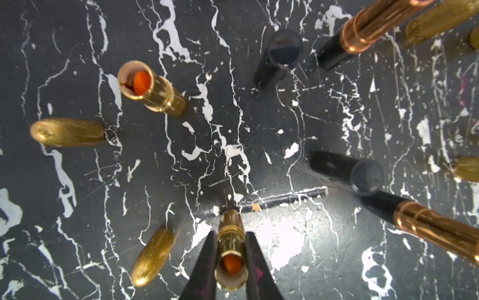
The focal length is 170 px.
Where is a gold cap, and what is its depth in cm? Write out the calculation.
Location: (153, 257)
Endpoints: (141, 251), (163, 265)
Apparent size = sqrt((163 - 141)^2 + (265 - 251)^2) = 26 px
True size ≈ 1.8 cm
Distance from the camera = focal length * true size / apparent size = 170 * 1.8 / 26 = 11.8 cm
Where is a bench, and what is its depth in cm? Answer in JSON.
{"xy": [259, 124], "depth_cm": 13.5}
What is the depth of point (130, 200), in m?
0.14
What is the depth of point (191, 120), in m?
0.13
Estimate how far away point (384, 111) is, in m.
0.14
